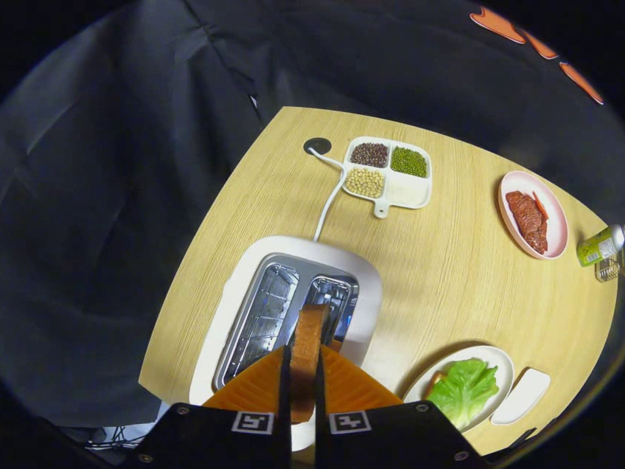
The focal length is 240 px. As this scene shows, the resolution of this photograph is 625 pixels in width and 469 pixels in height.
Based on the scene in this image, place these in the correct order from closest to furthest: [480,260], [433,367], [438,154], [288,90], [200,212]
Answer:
[433,367] < [480,260] < [438,154] < [288,90] < [200,212]

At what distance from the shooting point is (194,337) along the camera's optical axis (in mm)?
340

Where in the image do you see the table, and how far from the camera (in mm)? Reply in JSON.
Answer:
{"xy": [451, 287], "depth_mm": 316}

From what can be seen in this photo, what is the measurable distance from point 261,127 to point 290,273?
2.817 feet

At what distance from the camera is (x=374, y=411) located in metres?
0.061

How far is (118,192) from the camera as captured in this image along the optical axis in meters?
0.552

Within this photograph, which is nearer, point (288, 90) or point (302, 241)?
point (302, 241)

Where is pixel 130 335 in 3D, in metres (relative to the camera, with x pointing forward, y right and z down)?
(0.581, -0.623, 0.385)

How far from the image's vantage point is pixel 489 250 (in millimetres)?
328

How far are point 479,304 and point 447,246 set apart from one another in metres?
0.120

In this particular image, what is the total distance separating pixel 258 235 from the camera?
0.403 metres

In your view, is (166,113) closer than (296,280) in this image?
No

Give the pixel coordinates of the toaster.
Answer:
(287, 309)

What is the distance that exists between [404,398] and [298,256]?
0.903 ft

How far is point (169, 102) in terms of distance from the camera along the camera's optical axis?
552 mm

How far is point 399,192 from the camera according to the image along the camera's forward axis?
381mm

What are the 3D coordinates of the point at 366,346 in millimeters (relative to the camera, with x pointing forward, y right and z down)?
(161, 42, 96)

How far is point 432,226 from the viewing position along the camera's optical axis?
36.3cm

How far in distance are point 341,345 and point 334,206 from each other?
285mm
